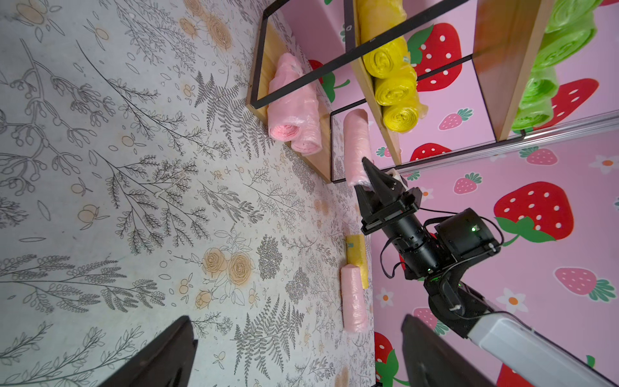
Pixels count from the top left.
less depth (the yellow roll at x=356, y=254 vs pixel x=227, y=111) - Pixel x=227, y=111.
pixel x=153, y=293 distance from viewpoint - 19.3 centimetres.
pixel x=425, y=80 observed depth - 60.9 centimetres.
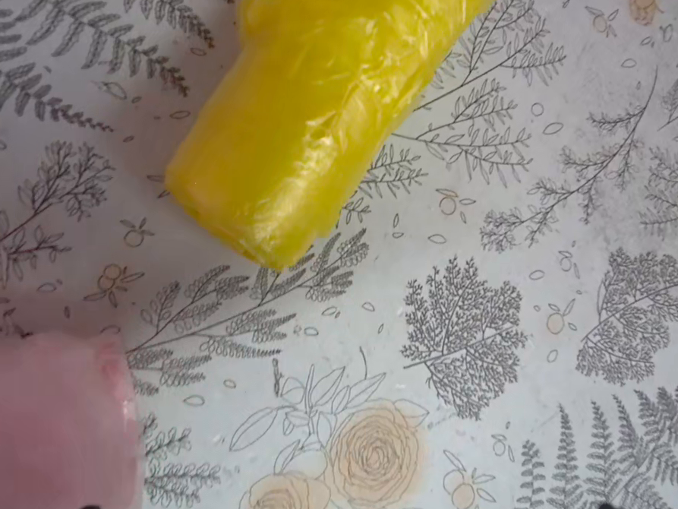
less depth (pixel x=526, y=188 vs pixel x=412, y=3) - Pixel x=412, y=3.
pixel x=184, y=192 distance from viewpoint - 15.4 centimetres.
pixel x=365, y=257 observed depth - 20.1 centimetres.
